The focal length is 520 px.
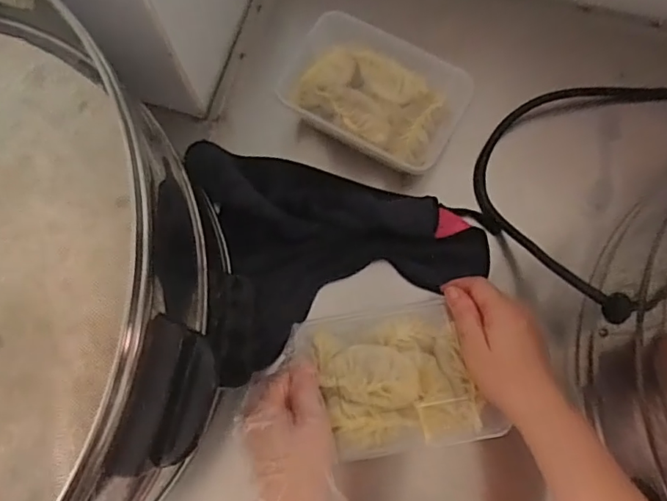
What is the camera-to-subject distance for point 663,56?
556 millimetres

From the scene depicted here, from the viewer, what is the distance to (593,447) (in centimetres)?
36.0

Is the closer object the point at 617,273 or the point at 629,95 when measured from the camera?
the point at 617,273

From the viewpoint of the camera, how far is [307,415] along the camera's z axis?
394mm

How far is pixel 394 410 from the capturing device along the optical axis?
0.429 meters

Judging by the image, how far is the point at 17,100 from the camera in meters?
0.416

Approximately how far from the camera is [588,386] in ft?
1.541

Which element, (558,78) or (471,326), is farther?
(558,78)

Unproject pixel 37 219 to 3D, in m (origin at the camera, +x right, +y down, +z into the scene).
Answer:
(-0.224, -0.024, 0.391)

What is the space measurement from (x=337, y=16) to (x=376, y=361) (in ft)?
1.105

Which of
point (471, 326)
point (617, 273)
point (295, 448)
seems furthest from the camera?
point (617, 273)

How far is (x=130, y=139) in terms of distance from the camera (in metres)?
0.292

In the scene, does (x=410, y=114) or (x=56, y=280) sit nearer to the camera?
(x=56, y=280)

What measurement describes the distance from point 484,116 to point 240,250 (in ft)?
1.055

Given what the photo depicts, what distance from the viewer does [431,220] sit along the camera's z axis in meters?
0.481

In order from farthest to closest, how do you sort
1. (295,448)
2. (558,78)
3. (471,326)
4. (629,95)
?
1. (558,78)
2. (629,95)
3. (471,326)
4. (295,448)

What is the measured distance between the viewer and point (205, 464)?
26.17 inches

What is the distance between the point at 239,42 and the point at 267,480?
444 mm

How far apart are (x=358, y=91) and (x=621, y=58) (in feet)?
0.988

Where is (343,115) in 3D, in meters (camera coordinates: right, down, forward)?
(0.009, -0.126, 0.493)

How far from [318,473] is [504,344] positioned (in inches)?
6.60

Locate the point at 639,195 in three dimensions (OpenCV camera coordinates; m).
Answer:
(0.299, -0.054, 0.524)

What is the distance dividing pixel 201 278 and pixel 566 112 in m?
0.400
